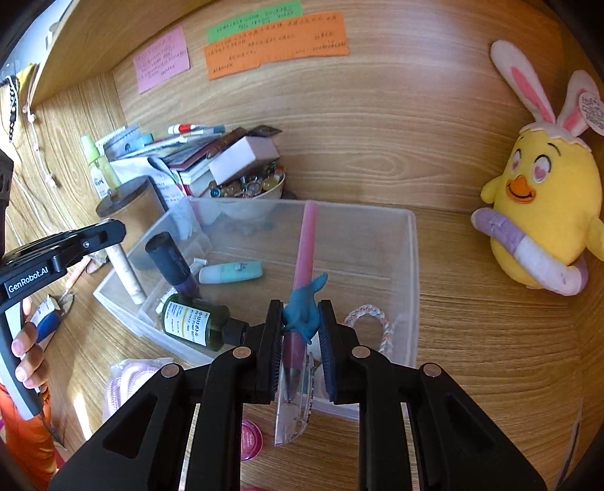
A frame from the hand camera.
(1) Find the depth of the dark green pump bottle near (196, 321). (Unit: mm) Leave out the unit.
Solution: 164
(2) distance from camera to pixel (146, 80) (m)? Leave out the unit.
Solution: 0.276
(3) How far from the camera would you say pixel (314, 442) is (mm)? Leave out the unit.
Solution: 124
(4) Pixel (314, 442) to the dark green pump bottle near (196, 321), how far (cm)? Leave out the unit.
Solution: 12.8
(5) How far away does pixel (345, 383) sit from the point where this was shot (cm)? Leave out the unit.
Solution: 6.6
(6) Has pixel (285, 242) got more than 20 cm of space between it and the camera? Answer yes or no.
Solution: Yes
